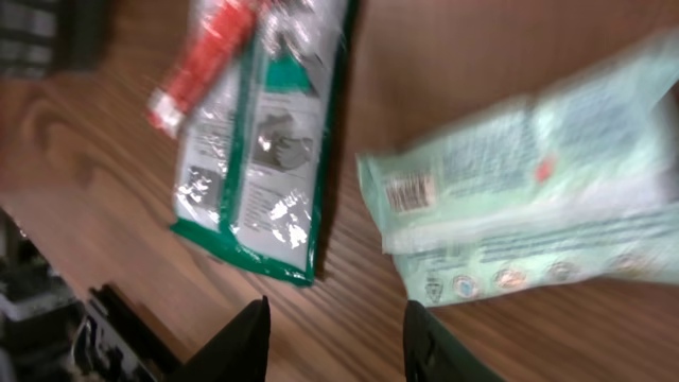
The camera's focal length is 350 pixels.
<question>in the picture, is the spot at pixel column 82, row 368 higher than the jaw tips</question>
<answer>No.</answer>
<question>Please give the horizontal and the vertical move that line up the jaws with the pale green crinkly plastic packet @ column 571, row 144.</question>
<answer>Move 0.085 m to the right and 0.035 m up.</answer>
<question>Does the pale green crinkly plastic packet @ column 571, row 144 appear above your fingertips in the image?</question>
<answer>Yes.</answer>
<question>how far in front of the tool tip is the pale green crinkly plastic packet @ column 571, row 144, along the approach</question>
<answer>Estimated 0.049 m.</answer>
